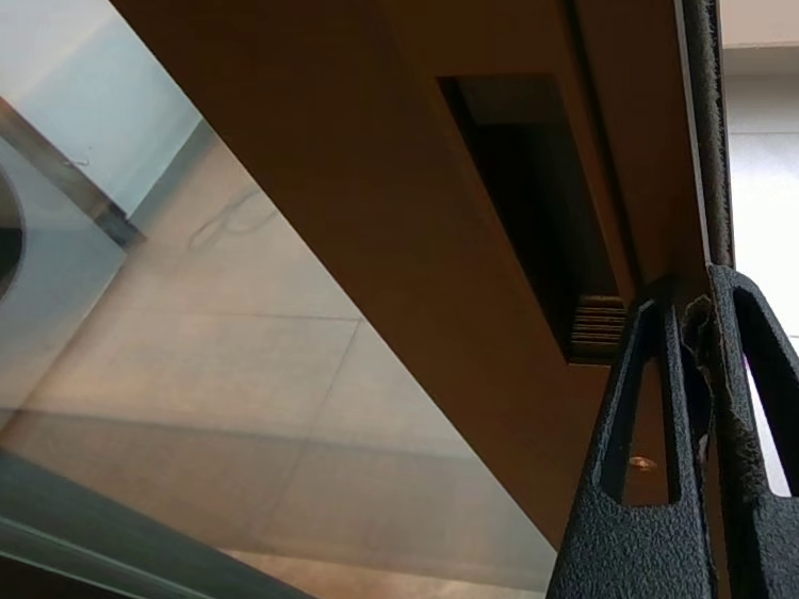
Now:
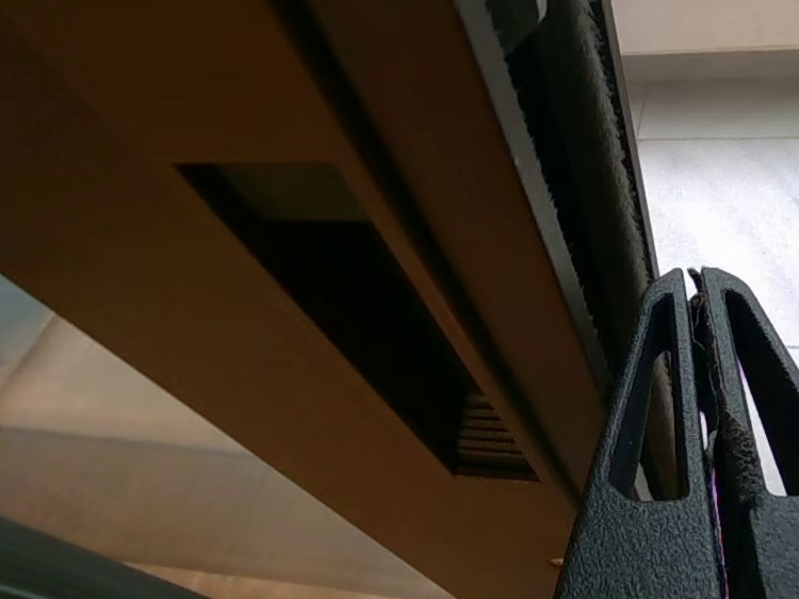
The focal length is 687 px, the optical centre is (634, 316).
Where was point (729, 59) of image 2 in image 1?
[750, 54]
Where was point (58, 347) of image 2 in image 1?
[102, 332]
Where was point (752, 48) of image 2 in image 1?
[773, 43]
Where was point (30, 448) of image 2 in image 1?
[74, 432]
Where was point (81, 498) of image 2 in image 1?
[123, 480]
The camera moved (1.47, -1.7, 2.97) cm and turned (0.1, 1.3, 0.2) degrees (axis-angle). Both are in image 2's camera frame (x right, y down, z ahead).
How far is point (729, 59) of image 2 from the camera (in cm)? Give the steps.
In image 1: (750, 54)
Lens distortion: small
Without the rotation = (750, 54) rotated by (-0.1, -1.3, -0.2) degrees = (733, 56)
Parallax in x = 733 − 729 = 4 px, too small to triangulate
Estimated depth ≈ 157.1 cm
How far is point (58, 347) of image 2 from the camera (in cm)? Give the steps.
In image 1: (102, 332)
Lens distortion: too large to triangulate
Estimated depth ≈ 159.9 cm
